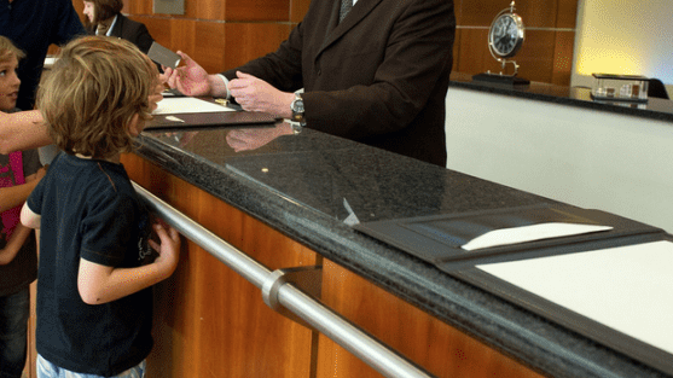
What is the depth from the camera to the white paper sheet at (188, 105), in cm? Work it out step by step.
Opposite edges: (153, 112), (232, 109)
Physical size across the line of sight ~ 21.1 cm
Size in the image = sqrt((232 - 153)**2 + (112 - 109)**2) = 79 px
Focal length ~ 850 px
Depth = focal length * physical size / size in the image = 850 * 21.1 / 79 = 227.0 cm
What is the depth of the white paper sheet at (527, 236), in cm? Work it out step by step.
Opposite edges: (461, 246), (608, 226)
Physical size across the line of sight ~ 18.8 cm
Size in the image = sqrt((608 - 461)**2 + (246 - 226)**2) = 148 px
Depth = focal length * physical size / size in the image = 850 * 18.8 / 148 = 108.0 cm
